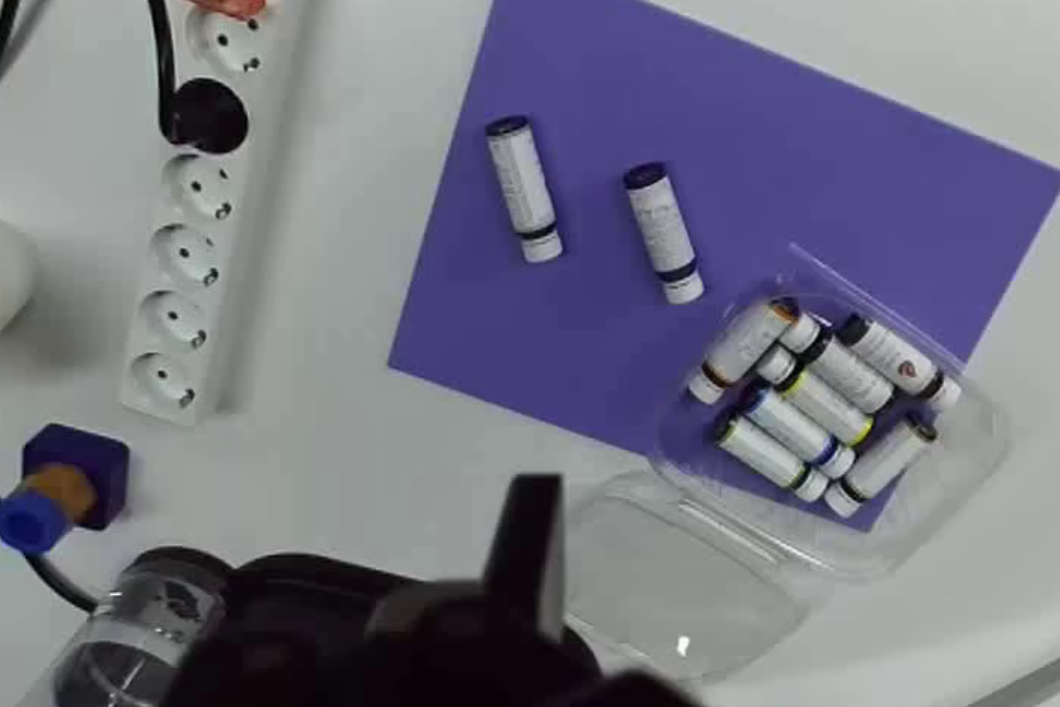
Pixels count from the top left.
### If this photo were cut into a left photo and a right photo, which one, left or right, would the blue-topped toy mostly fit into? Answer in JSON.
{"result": "left"}

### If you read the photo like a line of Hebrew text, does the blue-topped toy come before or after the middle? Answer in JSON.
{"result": "after"}

